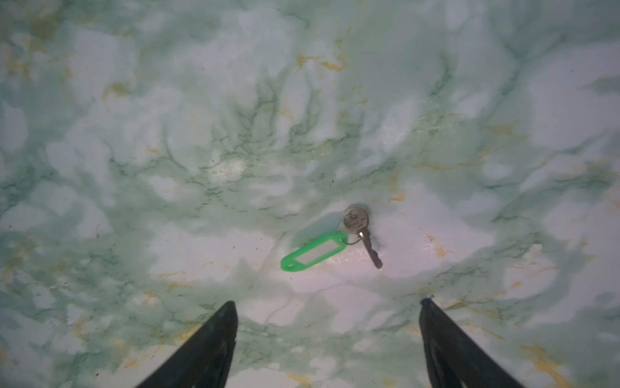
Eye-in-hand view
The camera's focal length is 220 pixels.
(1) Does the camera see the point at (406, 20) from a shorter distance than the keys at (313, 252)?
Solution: yes
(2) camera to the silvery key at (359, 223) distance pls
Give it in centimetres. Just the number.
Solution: 13.8
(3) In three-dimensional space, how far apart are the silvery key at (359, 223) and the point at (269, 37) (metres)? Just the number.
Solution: 0.115
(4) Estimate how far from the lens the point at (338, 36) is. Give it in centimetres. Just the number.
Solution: 11.7
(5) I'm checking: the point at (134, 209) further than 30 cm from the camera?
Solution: no
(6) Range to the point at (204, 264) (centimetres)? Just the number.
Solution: 16.6
